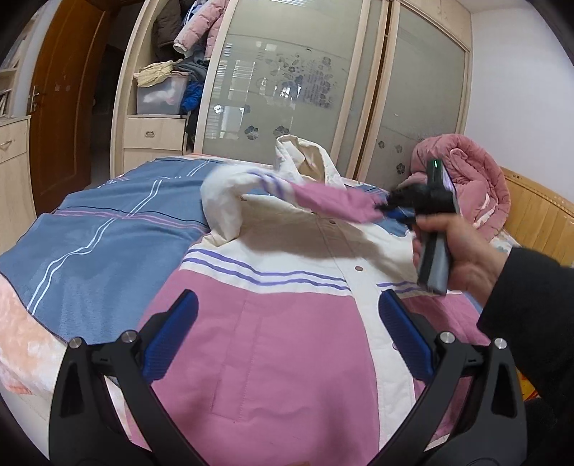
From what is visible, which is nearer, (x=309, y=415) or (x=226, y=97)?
(x=309, y=415)

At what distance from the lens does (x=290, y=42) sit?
2.950ft

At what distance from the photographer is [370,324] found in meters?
0.252

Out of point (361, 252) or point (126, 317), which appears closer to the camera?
point (126, 317)

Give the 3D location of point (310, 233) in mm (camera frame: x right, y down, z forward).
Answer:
(48, 11, 461)

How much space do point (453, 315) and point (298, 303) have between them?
28.4cm

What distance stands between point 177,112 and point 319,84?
0.832m

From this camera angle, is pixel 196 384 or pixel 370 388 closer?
pixel 196 384

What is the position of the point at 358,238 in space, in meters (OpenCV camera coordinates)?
(0.161, 0.025, 0.488)

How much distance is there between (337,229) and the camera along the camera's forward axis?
50.8 centimetres

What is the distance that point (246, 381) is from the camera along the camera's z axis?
15.7 centimetres

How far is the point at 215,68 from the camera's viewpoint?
2.974 ft

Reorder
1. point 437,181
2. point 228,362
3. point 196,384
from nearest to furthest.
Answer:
1. point 196,384
2. point 228,362
3. point 437,181

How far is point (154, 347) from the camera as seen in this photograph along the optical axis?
0.062 meters

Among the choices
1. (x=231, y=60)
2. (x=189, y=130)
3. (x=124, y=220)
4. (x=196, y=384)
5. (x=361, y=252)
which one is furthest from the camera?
(x=189, y=130)

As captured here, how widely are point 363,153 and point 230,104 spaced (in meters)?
0.842

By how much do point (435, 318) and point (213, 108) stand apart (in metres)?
1.265

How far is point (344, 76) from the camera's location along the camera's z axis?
102.5cm

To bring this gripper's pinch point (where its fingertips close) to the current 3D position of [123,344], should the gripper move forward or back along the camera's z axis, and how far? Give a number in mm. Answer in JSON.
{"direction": "back", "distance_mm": 75}

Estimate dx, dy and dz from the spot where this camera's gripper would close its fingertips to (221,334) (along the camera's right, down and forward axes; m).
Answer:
(-0.063, 0.068, 0.057)

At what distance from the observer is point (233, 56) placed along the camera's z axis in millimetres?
898

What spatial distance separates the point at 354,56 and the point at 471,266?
1312 millimetres

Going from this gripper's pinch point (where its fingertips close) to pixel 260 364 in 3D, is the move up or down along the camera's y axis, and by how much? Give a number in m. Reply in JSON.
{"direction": "down", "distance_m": 0.090}

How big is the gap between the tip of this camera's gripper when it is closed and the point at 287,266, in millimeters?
193

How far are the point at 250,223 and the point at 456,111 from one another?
5.980ft

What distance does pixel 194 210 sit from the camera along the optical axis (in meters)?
0.435

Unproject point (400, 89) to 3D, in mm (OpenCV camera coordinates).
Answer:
(725, -891, 1075)
